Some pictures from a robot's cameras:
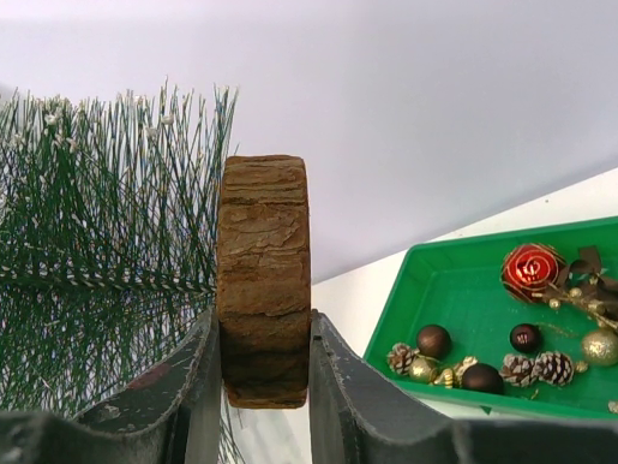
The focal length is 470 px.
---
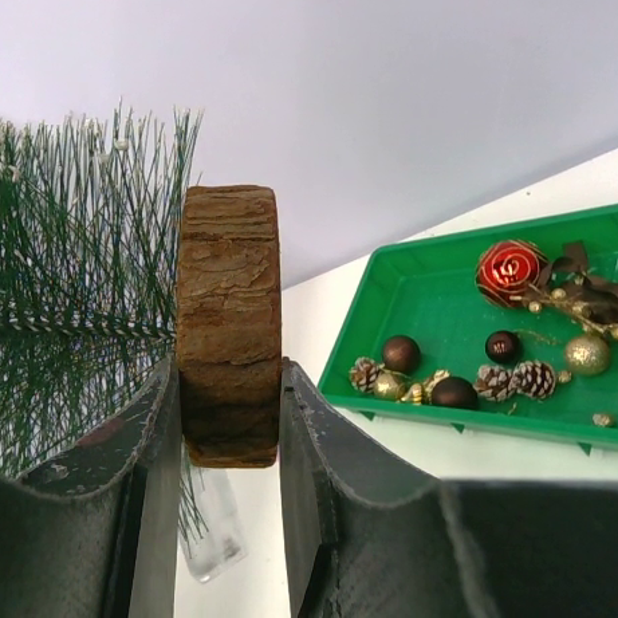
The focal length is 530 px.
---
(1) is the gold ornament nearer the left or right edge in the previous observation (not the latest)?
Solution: Right.
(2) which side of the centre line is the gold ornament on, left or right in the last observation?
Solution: Right.
